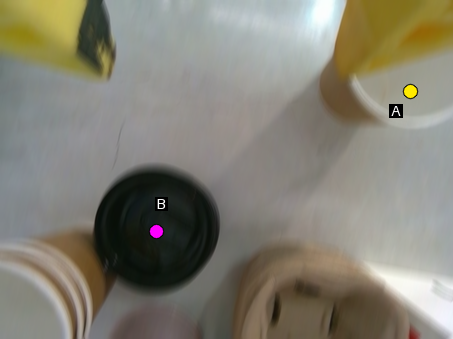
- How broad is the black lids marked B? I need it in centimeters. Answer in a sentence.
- It measures about 9.1 cm.
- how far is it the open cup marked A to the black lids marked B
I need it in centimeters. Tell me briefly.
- About 23.4 cm.
